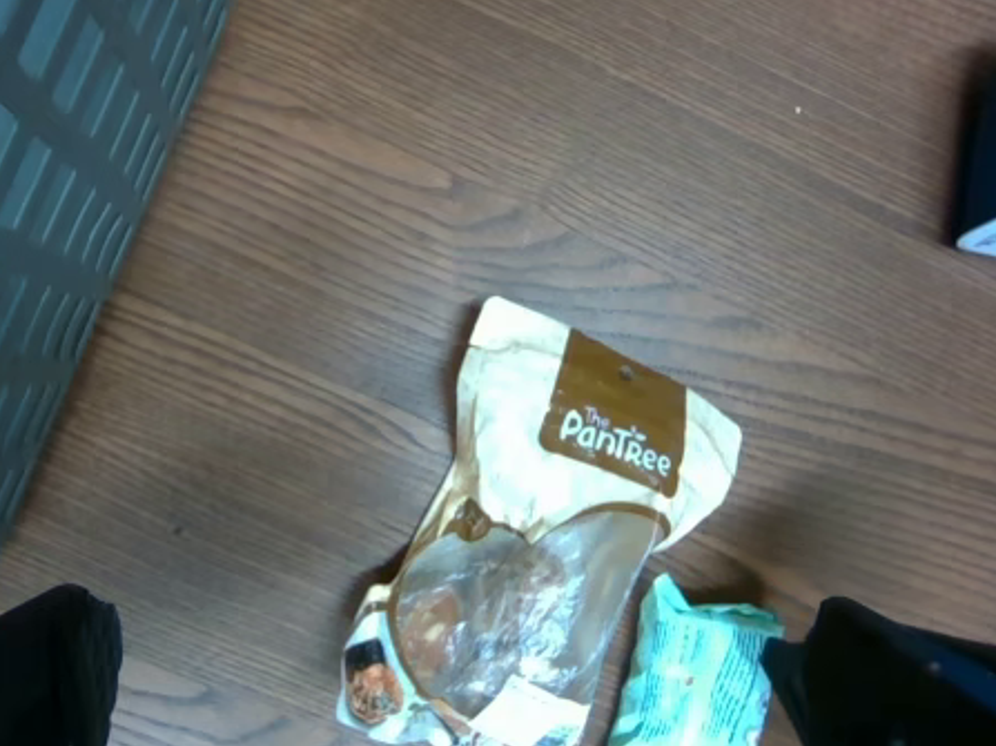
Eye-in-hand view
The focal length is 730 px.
- sideways offset the PaniTree treat pouch near <598, 450> vs gripper
Answer in millimetres. No need to be exact.
= 65 to the right
- How far in front of the tool tip does the teal packet near <698, 691> sit along the gripper's pointing direction, ignoring sideways offset (millimetres)? No need to be exact. Digits only.
= 180
- Distance from the jaw tips to the PaniTree treat pouch near <598, 450> along the approach axis (millimetres)? No need to be exact. Digits only.
= 211
